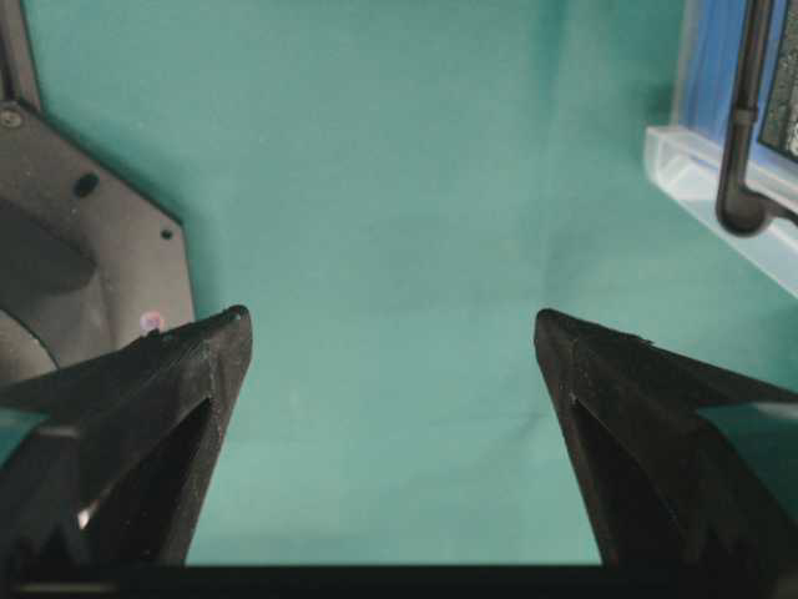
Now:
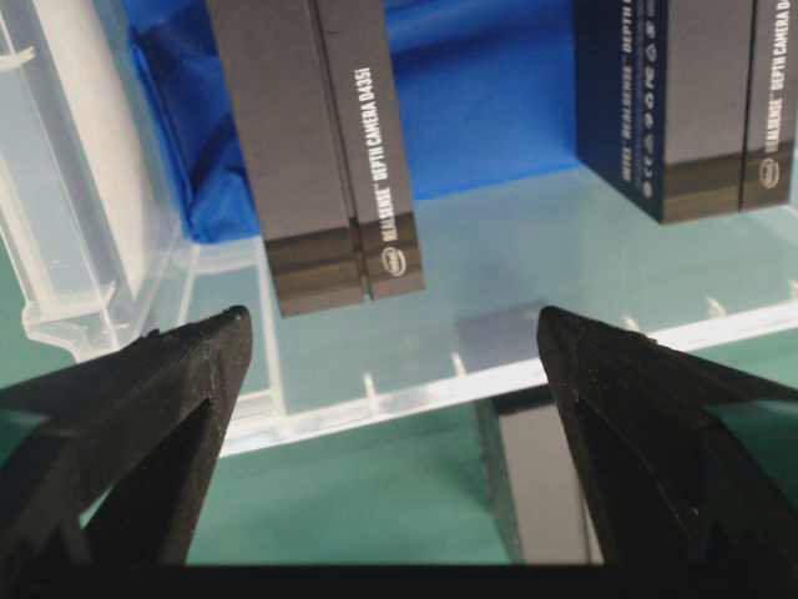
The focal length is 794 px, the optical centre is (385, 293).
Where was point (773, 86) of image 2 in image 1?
out of view
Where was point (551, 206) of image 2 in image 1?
out of view
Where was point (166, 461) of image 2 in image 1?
on the gripper
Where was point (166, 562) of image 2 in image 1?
on the gripper
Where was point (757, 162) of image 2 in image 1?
out of view
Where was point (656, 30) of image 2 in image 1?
out of view
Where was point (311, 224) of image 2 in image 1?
out of view
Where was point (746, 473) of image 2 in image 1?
on the gripper
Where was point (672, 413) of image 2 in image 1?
on the gripper
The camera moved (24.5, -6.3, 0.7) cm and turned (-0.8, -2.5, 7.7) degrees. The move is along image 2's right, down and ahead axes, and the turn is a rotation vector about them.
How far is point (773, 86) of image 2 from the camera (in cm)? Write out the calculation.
In image 1: out of view, so can't triangulate
Estimated depth ≈ 28.3 cm
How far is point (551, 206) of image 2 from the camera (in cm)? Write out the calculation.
In image 1: out of view, so can't triangulate
Estimated depth ≈ 35.3 cm
